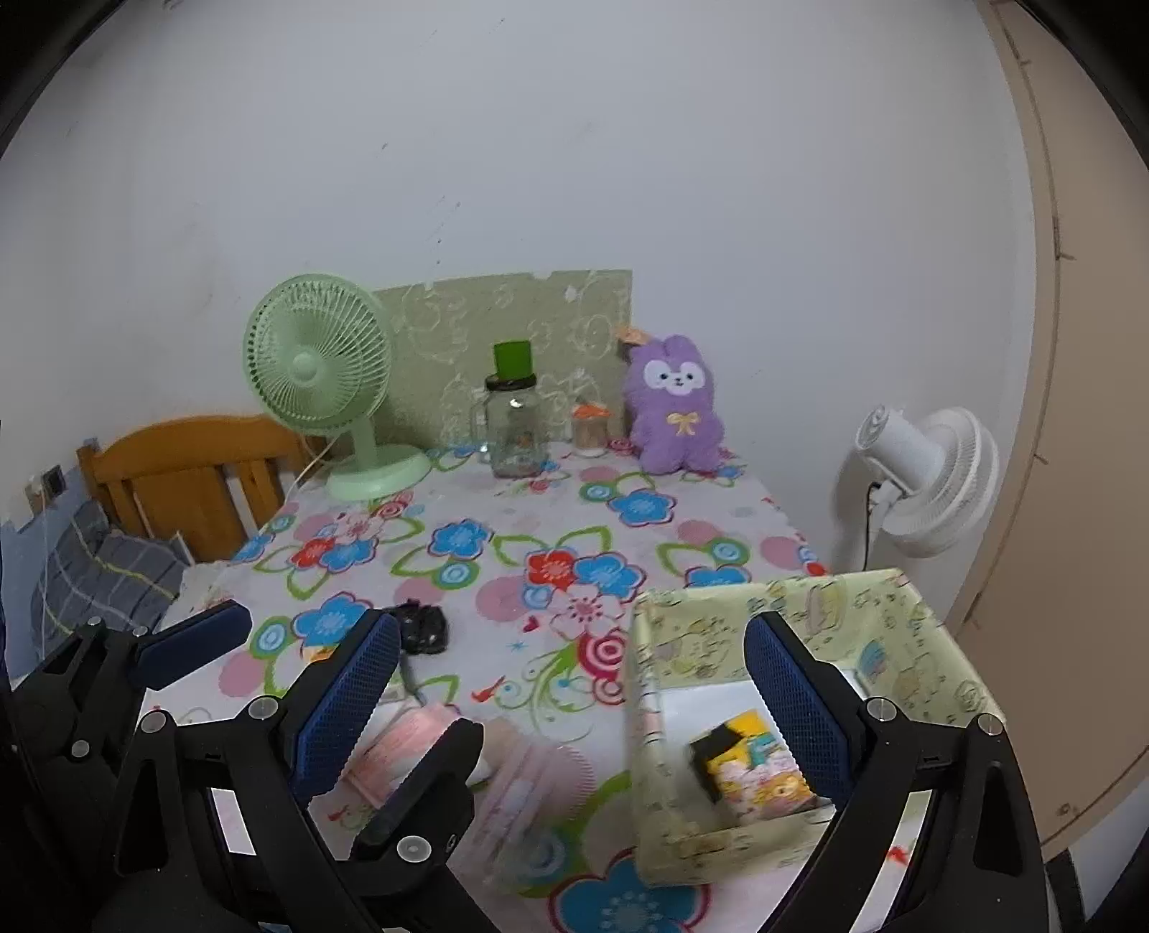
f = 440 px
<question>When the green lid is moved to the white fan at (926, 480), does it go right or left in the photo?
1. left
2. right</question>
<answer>2</answer>
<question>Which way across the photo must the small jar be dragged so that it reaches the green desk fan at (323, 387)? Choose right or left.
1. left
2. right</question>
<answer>1</answer>
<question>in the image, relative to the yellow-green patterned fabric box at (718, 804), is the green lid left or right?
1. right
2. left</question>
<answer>2</answer>
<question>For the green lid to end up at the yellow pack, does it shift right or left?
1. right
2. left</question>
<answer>1</answer>
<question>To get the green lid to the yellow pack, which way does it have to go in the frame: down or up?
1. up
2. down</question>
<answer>2</answer>
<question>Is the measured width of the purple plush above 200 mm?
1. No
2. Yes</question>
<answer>1</answer>
